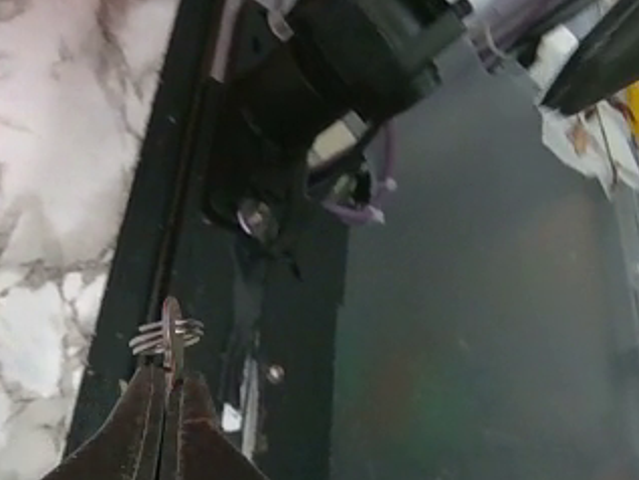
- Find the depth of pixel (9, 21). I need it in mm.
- Depth: 429 mm.
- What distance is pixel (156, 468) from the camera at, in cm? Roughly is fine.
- That's 9 cm.
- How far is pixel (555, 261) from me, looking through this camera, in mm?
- That's 753 mm.
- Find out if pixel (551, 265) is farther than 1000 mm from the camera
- No
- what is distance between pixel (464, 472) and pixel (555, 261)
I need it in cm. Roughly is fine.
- Somewhere around 28 cm.
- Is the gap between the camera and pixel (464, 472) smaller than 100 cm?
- Yes
